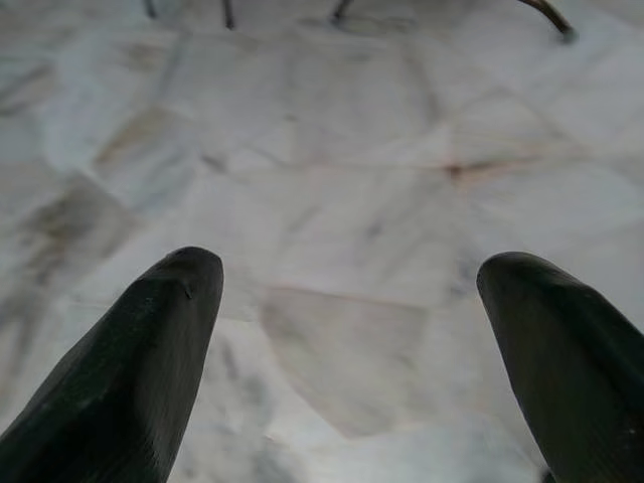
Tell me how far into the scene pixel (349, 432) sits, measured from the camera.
657 mm

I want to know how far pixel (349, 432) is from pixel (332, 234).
361 mm

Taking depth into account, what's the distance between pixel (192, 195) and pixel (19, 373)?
528 mm

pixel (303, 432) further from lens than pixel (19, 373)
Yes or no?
no

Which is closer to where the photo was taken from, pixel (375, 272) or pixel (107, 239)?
pixel (375, 272)

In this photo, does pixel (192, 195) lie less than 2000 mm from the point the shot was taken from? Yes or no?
yes

